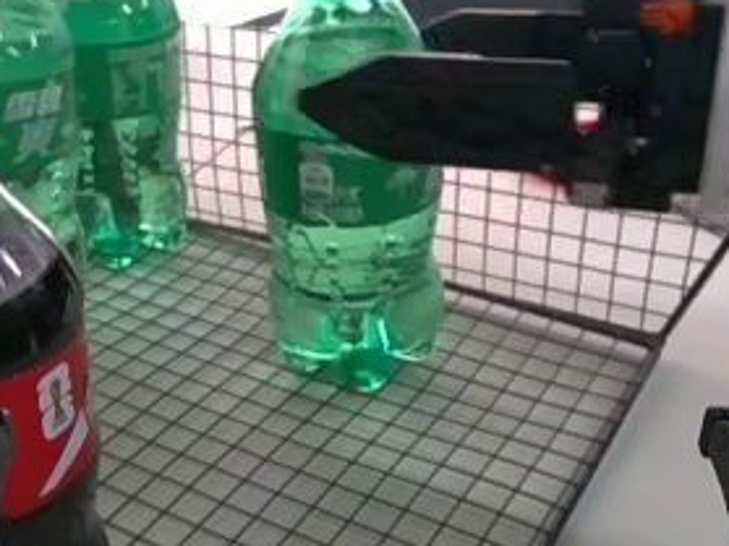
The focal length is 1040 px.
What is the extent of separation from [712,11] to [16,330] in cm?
17.6

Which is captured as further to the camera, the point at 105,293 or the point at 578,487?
the point at 105,293

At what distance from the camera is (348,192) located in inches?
12.79

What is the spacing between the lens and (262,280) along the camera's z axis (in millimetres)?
443

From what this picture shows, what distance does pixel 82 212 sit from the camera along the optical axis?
41.4cm

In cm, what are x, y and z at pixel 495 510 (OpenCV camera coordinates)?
(4.0, 7.3, 31.8)

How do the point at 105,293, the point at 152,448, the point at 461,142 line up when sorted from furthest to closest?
the point at 105,293 > the point at 152,448 > the point at 461,142

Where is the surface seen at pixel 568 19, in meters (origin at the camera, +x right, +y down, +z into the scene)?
(0.056, -0.071, 0.301)

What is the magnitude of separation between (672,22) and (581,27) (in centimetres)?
4.4

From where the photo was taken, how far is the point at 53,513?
213 mm

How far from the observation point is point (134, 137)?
0.41m

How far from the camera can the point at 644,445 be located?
1.159ft

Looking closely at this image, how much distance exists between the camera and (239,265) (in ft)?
1.49

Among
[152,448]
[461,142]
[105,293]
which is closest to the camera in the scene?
[461,142]

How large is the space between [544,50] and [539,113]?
0.05m

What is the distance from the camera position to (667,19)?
25.6cm

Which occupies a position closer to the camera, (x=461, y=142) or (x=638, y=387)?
(x=461, y=142)

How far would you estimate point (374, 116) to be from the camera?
0.28 m

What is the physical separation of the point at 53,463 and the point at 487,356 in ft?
0.72

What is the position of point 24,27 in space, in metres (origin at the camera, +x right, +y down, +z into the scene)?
(-0.113, -0.082, 0.340)

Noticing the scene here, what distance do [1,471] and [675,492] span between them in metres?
0.27

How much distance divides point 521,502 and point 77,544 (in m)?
0.15
